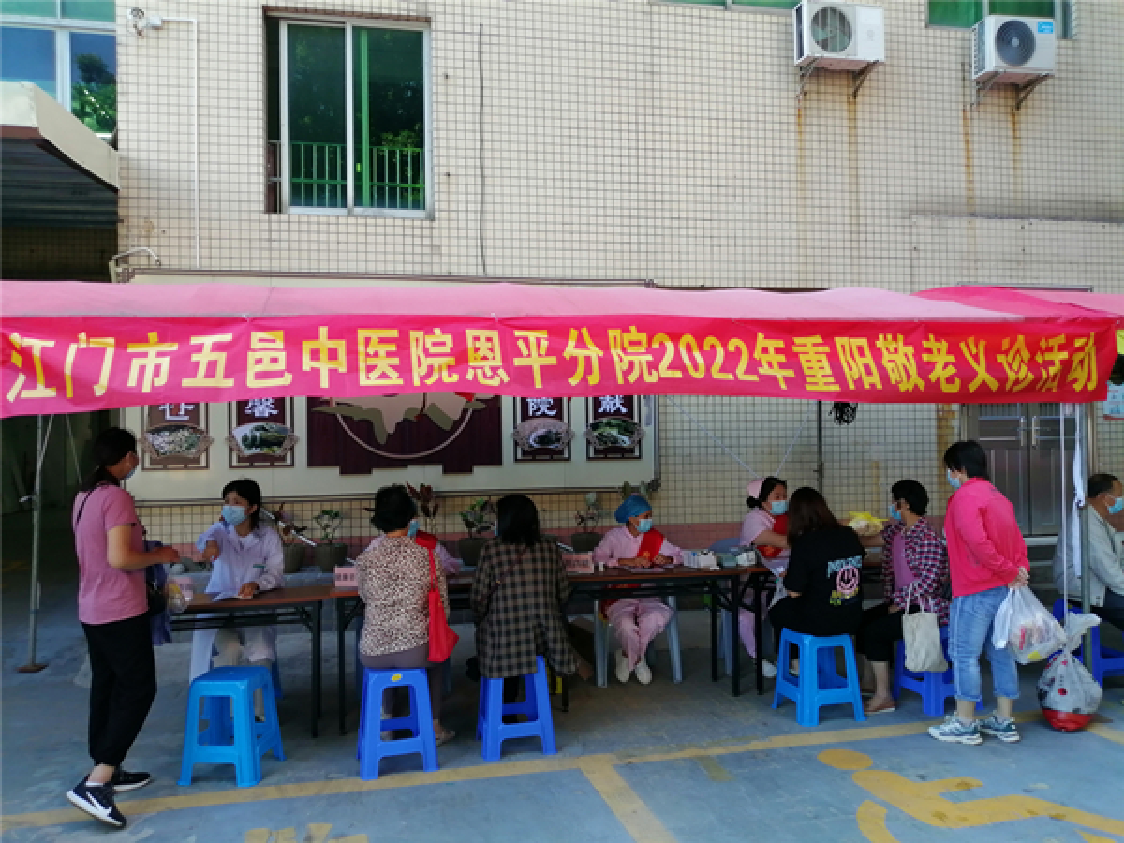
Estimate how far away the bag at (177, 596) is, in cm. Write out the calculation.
Edge pixels: (174, 580), (174, 613)
Actual size: about 15.7 cm
Size in pixels = 613 - 580 = 33 px
Focal length: about 840 px
Depth = focal length * actual size / size in pixels = 840 * 15.7 / 33 = 399.6 cm
